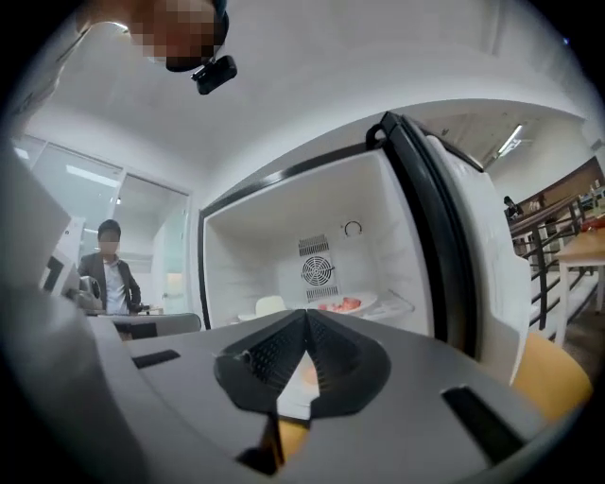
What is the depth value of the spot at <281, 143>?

49.5 inches

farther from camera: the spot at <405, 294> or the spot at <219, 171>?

The spot at <219, 171>

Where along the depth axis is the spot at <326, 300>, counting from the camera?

14.6 inches

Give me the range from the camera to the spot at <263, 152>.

53.2 inches

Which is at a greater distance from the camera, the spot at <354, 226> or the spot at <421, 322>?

The spot at <354, 226>

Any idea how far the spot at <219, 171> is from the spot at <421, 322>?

91.9 inches

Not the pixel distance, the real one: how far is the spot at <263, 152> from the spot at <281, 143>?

9.1 inches

